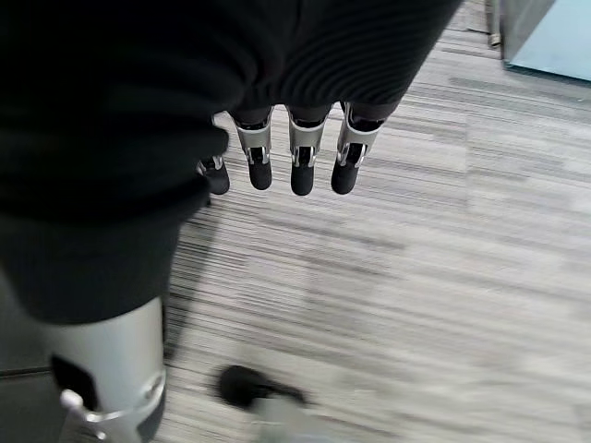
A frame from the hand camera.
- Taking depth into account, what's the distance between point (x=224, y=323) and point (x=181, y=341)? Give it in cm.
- ~9.3 cm
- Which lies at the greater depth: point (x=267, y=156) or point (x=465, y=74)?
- point (x=465, y=74)
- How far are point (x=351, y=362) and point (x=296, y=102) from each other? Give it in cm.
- ~55.8 cm
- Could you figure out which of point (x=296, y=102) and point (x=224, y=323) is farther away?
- point (x=224, y=323)
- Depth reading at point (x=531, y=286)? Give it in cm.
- ~58.1 cm
